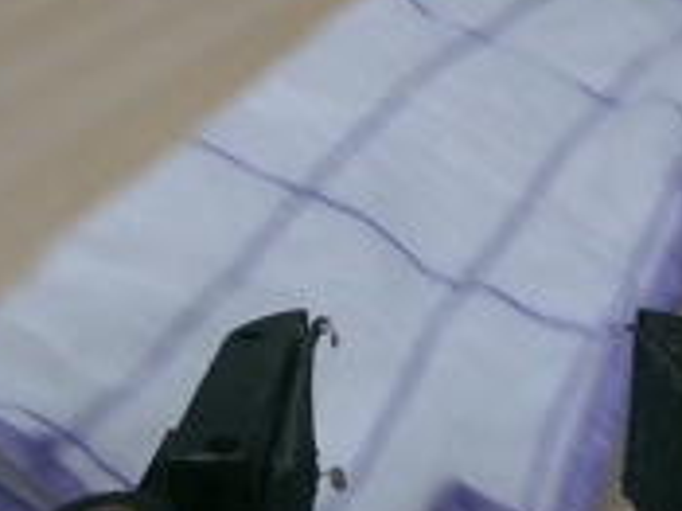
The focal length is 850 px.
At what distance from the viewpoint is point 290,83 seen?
257mm

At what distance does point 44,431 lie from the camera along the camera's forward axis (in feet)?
0.54

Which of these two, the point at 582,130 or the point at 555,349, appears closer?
the point at 555,349

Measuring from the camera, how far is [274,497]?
0.244 feet

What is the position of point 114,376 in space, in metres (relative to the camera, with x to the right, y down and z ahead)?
(-0.048, 0.026, 0.182)

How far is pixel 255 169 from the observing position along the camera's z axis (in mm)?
231

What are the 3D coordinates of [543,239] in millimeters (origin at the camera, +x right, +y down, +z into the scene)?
(53, -4, 219)

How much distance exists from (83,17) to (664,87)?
182mm

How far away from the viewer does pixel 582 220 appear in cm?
22.5

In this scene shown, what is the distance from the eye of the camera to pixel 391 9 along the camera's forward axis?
11.38 inches

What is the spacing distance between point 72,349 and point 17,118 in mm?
82

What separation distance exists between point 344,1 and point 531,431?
176 mm

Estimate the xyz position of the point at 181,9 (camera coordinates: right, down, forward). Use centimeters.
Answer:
(-5.0, -7.8, 28.1)

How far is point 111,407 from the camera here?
177 millimetres

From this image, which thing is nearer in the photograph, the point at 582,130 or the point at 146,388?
the point at 146,388

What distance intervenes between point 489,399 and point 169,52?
15.1 cm

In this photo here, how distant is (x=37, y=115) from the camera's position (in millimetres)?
241

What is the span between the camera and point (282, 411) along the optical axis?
0.08 meters

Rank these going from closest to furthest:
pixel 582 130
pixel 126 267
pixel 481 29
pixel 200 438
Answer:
pixel 200 438 < pixel 126 267 < pixel 582 130 < pixel 481 29

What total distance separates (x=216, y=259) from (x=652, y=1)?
7.54 inches

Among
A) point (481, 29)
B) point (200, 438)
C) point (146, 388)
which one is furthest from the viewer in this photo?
point (481, 29)

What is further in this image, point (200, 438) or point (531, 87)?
point (531, 87)

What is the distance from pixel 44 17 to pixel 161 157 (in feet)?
0.25
